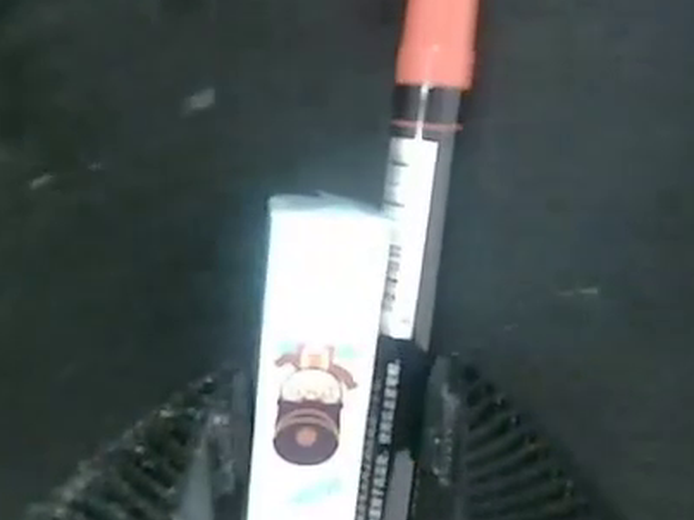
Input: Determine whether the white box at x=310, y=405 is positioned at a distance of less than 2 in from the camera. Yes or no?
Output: no
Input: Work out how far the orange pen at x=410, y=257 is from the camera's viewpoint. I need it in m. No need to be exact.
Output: approximately 0.12 m
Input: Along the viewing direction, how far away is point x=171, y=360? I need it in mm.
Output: approximately 121 mm
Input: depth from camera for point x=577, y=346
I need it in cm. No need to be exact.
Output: approximately 13 cm
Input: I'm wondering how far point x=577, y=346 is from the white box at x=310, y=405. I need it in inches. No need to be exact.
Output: approximately 2 in
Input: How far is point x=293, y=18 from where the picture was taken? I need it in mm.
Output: approximately 111 mm
